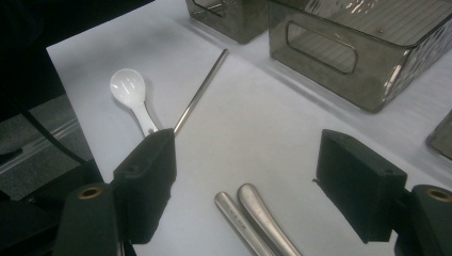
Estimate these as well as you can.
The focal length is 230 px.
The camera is 0.194 m above the tabletop.
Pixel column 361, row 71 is 0.044 m above the tabletop.
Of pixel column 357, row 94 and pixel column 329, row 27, pixel column 329, row 27 is higher.
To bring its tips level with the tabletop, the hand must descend 0.100 m.
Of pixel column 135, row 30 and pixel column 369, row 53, pixel column 369, row 53 is higher.
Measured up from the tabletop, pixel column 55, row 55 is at 0.000 m.
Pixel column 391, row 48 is 0.074 m above the tabletop.
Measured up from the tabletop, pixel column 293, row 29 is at 0.048 m.
